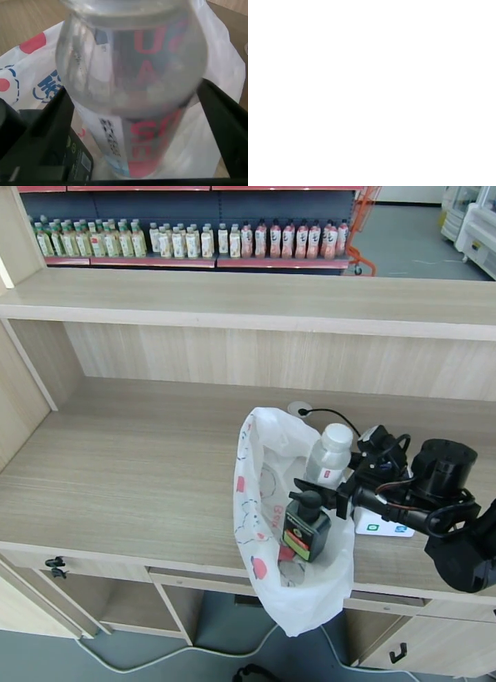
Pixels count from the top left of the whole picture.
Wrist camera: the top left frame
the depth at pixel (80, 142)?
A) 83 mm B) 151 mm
B

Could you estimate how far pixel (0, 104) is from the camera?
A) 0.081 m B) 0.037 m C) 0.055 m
A

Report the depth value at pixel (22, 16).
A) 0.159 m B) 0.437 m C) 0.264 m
B

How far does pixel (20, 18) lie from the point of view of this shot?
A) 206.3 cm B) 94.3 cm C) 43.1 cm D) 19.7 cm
C

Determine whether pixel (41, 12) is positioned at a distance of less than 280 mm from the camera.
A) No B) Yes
A

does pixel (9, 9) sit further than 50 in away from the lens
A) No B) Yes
A

